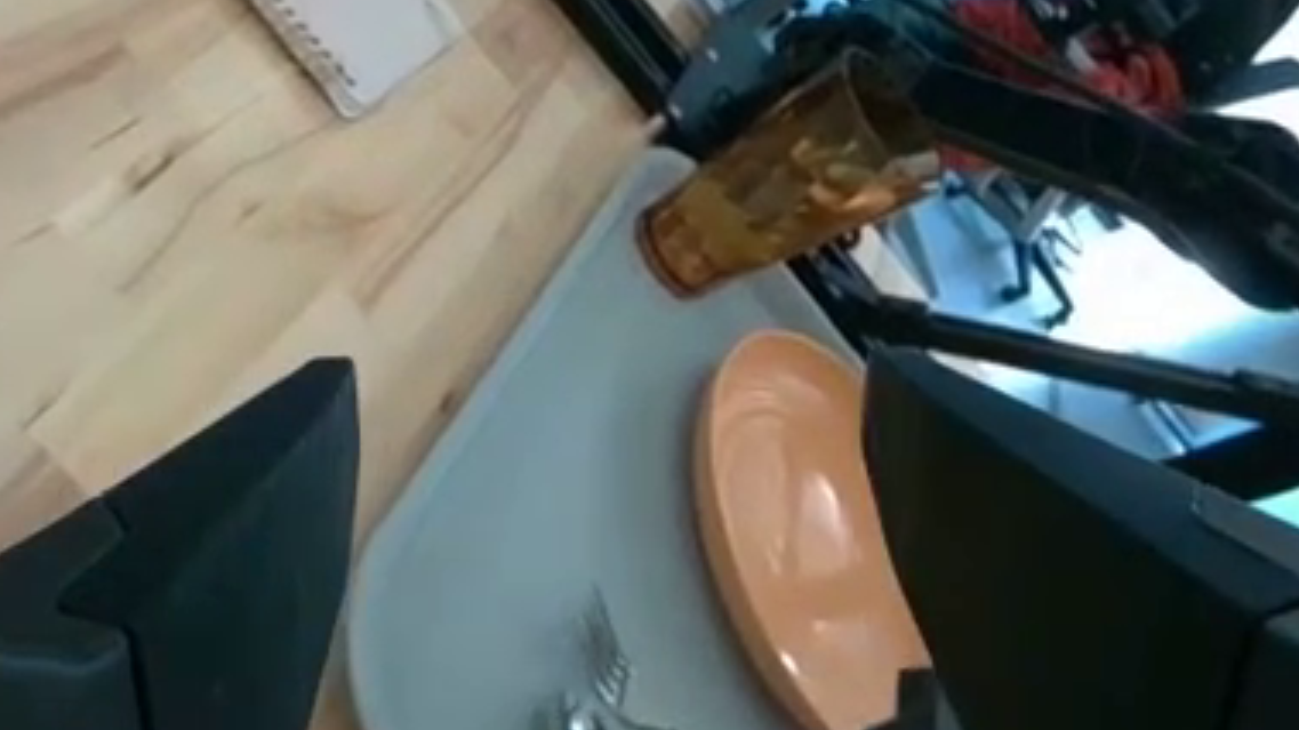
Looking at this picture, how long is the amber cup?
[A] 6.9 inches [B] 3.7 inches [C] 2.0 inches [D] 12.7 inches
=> [A]
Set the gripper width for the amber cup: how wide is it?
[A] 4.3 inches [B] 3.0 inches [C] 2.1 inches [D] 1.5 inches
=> [B]
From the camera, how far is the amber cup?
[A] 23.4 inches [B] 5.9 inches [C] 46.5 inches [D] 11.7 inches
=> [A]
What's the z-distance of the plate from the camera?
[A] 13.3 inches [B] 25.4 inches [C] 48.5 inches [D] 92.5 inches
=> [B]
